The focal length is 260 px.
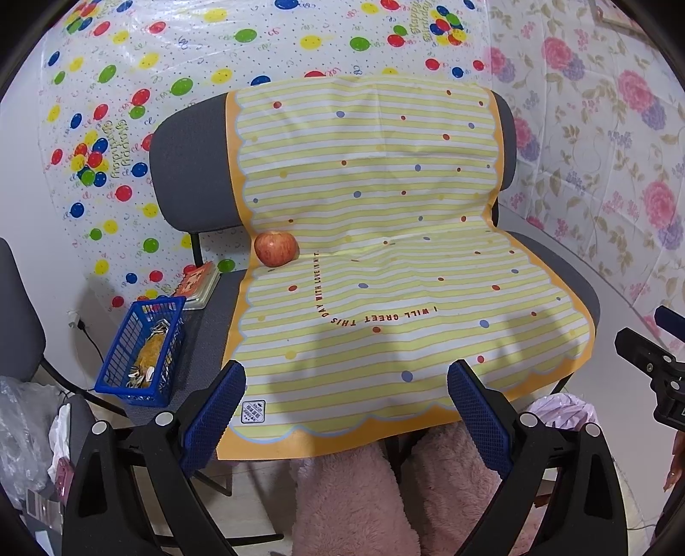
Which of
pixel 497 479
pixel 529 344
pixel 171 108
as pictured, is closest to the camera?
pixel 497 479

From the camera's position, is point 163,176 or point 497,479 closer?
point 497,479

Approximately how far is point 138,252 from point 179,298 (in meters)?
0.40

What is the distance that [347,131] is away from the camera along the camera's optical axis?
408 millimetres

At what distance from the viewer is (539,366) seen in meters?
0.27

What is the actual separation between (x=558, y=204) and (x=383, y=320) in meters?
0.67

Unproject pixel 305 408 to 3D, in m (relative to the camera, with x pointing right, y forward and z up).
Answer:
(-0.041, 0.260, -0.125)

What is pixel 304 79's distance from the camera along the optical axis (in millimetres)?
366

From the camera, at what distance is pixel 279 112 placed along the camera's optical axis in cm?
38.2

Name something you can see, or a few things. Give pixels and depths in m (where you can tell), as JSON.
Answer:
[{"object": "yellow striped sheet", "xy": [364, 300], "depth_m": 0.370}, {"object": "red apple", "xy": [276, 248], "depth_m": 0.465}, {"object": "small flat packet", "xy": [199, 280], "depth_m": 0.418}, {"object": "clear plastic bag", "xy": [22, 428]}, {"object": "blue basket", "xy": [144, 349], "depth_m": 0.296}, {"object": "grey chair", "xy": [189, 171], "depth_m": 0.404}]

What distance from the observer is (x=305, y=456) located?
0.757 ft

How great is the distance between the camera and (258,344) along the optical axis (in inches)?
13.12

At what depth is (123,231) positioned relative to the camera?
0.49m

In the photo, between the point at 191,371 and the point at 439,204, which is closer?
the point at 191,371

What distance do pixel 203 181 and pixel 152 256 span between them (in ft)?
1.05

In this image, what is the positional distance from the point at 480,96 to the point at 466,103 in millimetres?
51

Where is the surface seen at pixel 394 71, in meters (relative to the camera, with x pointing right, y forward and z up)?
(0.126, 0.492, 0.564)

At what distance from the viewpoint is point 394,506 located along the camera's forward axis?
0.24 meters
